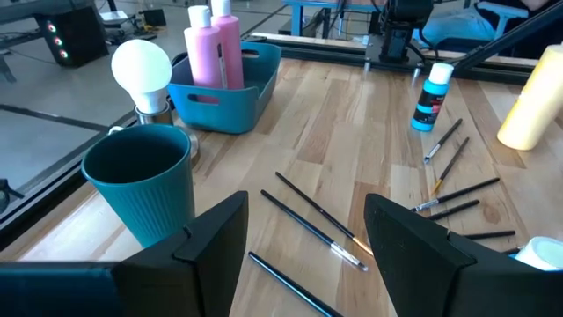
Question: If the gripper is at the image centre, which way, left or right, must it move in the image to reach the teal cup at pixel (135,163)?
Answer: left

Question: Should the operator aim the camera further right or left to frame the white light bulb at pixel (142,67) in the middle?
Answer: left

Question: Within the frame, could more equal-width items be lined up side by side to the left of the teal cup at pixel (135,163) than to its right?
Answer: no

